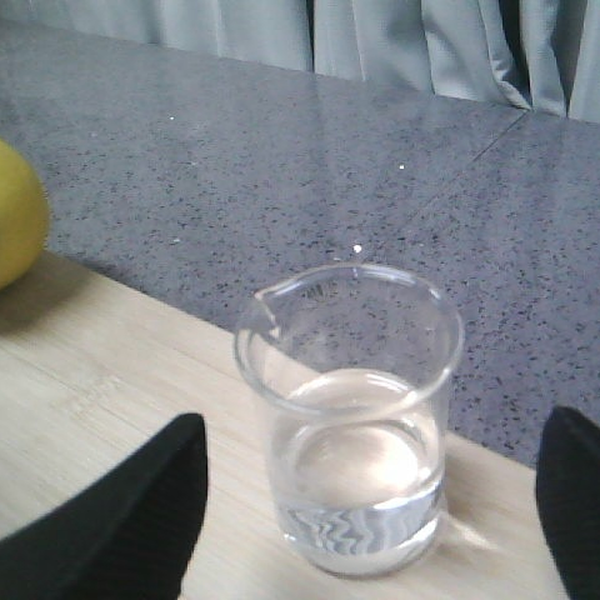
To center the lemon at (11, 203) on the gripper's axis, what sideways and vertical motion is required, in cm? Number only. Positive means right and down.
-12.7, -2.3

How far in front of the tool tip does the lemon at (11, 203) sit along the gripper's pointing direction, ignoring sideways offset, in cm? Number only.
11.3

